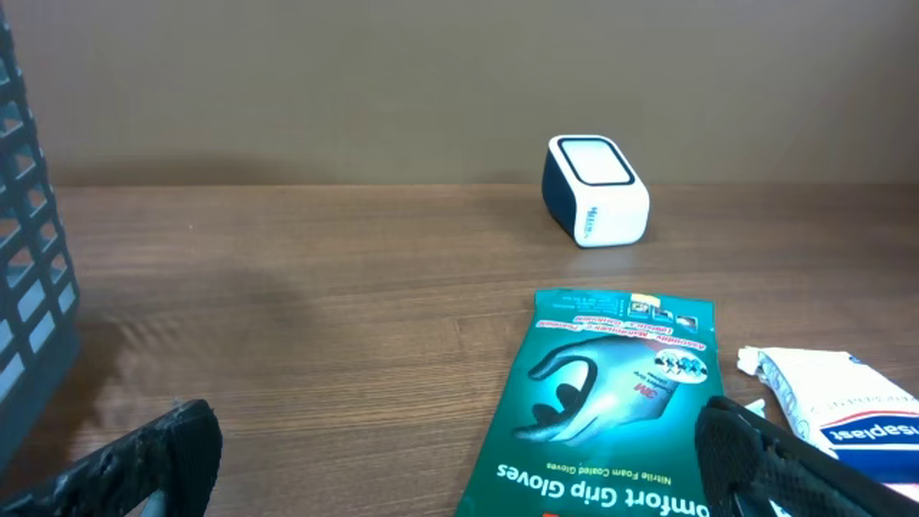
In the gripper's camera frame, the direction toward the teal packet at column 589, row 447 is down.
Measured along the approach axis, the fingertips are short of the white packet at column 850, row 411 by 0.140 m.
To reach the white barcode scanner at column 595, row 193, the hand has to go right.
Only counting the approach direction, the teal packet at column 589, row 447 is forward of the fingertip plane by 0.121 m.
The lateral shift required before the jaws line up with the white packet at column 850, row 411 is 0.236 m to the right.
